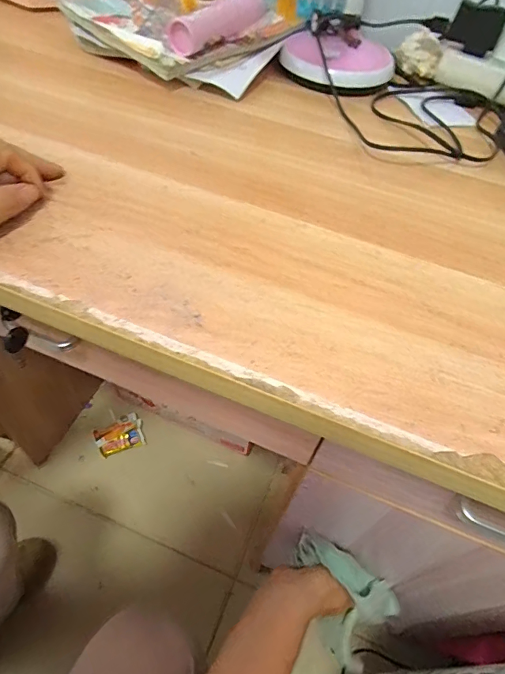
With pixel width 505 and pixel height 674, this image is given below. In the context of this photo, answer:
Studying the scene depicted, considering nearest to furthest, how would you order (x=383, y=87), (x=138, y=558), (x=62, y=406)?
(x=383, y=87) < (x=138, y=558) < (x=62, y=406)

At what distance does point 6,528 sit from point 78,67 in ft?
1.739

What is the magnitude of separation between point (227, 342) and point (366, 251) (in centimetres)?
14.3

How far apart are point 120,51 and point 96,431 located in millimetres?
737

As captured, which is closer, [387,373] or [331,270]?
[387,373]

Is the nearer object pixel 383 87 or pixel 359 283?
pixel 359 283

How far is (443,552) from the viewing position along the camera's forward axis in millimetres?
389

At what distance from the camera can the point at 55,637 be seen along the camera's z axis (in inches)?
29.74

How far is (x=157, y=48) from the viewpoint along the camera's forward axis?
45.2 centimetres

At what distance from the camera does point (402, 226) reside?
34.9cm

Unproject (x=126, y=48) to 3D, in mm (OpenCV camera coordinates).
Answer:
(-143, -329, 475)

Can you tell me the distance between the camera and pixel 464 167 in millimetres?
425

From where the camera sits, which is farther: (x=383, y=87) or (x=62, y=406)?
(x=62, y=406)

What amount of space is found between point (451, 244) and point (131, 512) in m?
0.796

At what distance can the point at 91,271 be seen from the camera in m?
0.282

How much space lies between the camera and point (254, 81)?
0.476 m

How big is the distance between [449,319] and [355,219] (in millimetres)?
117

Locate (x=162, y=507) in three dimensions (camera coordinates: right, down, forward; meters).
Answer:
(-0.185, 0.350, 0.878)

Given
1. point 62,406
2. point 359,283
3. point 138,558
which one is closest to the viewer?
point 359,283

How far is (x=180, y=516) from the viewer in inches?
34.22

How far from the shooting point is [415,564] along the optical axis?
17.24 inches

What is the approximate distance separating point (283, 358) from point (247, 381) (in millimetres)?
27

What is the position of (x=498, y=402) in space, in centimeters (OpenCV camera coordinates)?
(14.4, 3.8, 24.8)
